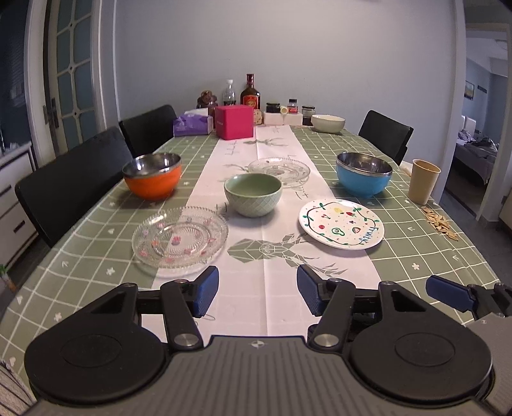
### Would rotating the camera to the right push the white painted plate seen at (344,224) further from the centre of view?
No

### The white painted plate seen at (344,224) should sit in the middle of the final image. Trimming is not allowed, only adding canvas: which side, right or left?
Right

